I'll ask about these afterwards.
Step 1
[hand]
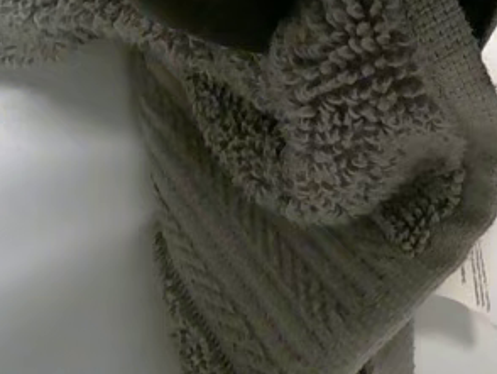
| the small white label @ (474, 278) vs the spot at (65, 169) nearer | spot at (65, 169) |
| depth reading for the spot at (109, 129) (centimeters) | 16.3 |
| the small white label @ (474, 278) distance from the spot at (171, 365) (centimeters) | 9.2 |
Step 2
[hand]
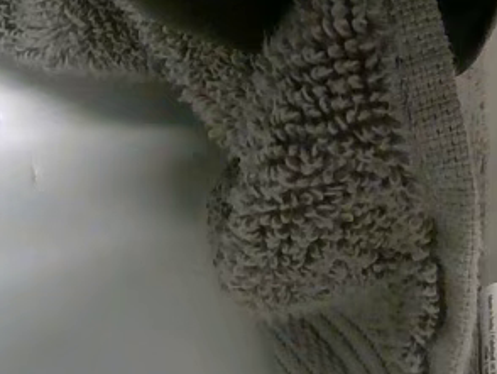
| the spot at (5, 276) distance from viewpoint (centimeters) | 14.9 |
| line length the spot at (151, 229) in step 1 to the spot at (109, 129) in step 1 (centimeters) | 2.6 |
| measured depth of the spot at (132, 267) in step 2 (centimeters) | 15.7 |
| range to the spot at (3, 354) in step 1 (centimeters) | 14.1 |
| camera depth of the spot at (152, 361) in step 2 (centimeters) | 15.0 |
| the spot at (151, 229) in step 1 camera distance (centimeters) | 15.7 |
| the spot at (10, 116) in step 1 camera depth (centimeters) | 15.9 |
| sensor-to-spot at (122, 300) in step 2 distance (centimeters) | 15.3 |
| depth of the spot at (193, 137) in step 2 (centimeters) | 17.3 |
